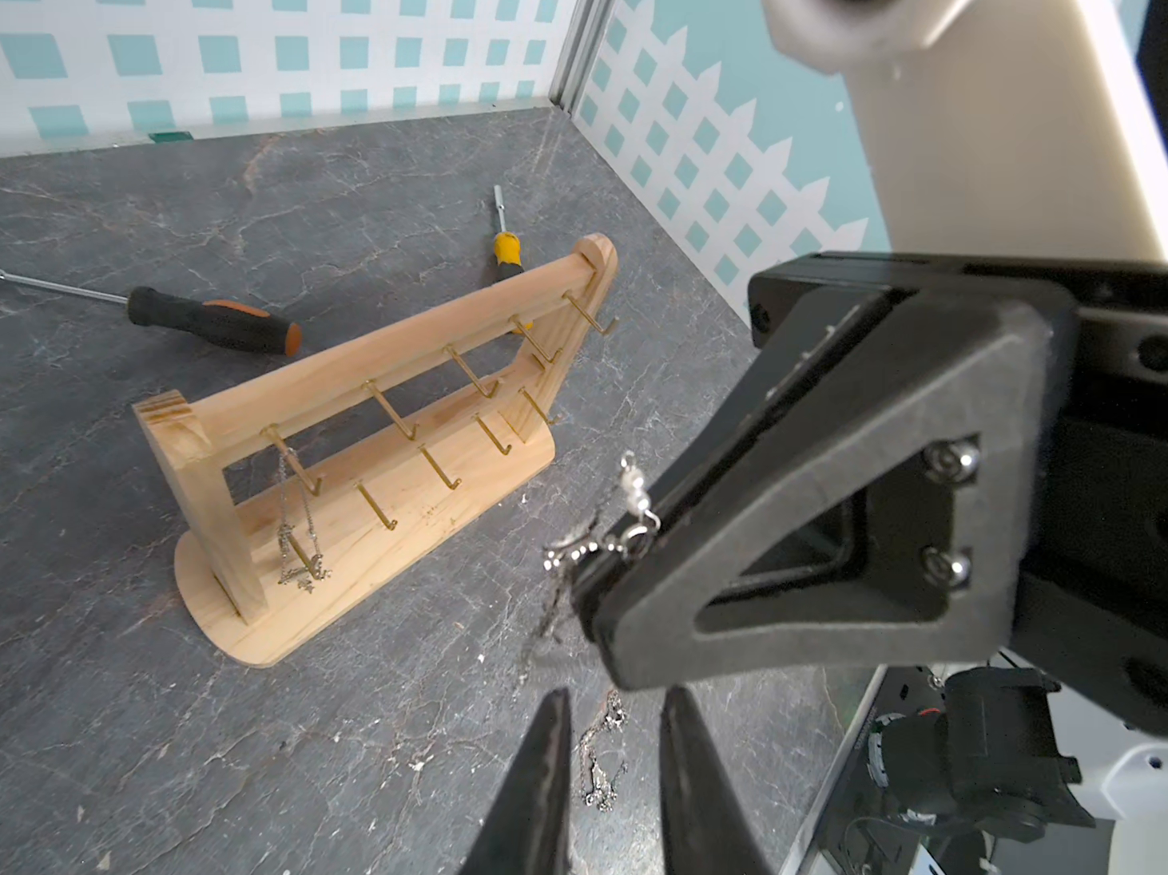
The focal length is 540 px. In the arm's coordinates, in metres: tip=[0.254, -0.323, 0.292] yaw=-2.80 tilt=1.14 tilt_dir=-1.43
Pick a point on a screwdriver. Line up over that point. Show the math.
Screwdriver: at (231, 325)
Where the gripper would land: (423, 809)
Error right in the picture ≈ -0.179 m
Error up in the picture ≈ 0.248 m
Picture right, in the arm's axes = (cos(yaw), sin(yaw)) = (cos(-2.80), sin(-2.80)) = (-0.942, -0.335)
Picture up, in the arm's axes = (-sin(yaw), cos(yaw)) = (0.335, -0.942)
Move = error right * picture right + error up * picture up = -0.179 * (-0.942, -0.335) + 0.248 * (0.335, -0.942) = (0.252, -0.174) m
New position = tip + move = (0.254, -0.323) + (0.252, -0.174) = (0.506, -0.497) m
Distance to move = sqrt(0.252^2 + (-0.174)^2) = 0.306 m
Already lined up (within 0.02 m)? 0.306 >= 0.02, so no
